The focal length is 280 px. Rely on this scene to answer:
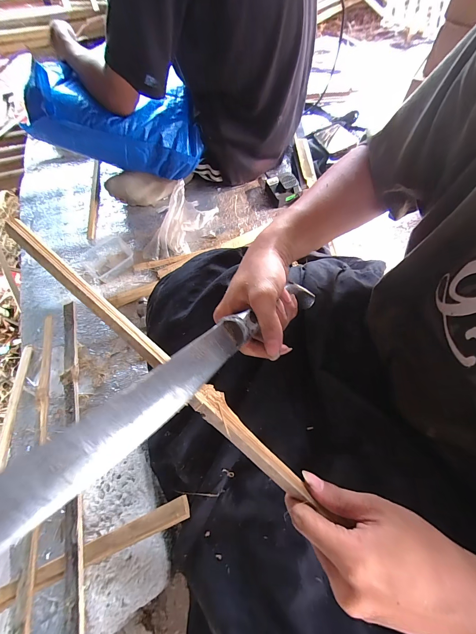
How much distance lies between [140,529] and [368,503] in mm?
283

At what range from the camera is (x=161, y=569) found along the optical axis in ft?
1.15

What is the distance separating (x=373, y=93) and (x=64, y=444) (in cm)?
143.2

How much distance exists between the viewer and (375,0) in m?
1.14

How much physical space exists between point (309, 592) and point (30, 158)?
118.3 cm

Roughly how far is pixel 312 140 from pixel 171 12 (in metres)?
0.51

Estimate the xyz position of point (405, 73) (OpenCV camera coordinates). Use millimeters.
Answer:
(640, -930, 1056)

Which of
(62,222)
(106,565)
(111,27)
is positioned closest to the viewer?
(106,565)

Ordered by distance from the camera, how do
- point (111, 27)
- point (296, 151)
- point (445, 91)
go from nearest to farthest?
1. point (445, 91)
2. point (111, 27)
3. point (296, 151)

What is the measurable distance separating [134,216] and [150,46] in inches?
13.66

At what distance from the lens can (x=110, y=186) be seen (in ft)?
2.31

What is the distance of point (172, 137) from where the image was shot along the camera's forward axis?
0.63 m

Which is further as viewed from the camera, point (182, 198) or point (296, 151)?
point (296, 151)

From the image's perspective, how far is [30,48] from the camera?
109.9 cm

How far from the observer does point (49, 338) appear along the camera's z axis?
554mm

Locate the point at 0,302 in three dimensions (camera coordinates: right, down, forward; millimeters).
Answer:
(-992, -60, 1158)

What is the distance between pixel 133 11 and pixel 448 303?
613 mm

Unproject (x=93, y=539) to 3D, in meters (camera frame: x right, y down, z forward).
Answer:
(-0.188, 0.290, 0.361)

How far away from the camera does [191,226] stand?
669 mm

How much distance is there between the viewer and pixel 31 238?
0.825ft

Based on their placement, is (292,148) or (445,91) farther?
(292,148)

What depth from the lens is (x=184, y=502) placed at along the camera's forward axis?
34.9cm

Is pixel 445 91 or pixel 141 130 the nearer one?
pixel 445 91
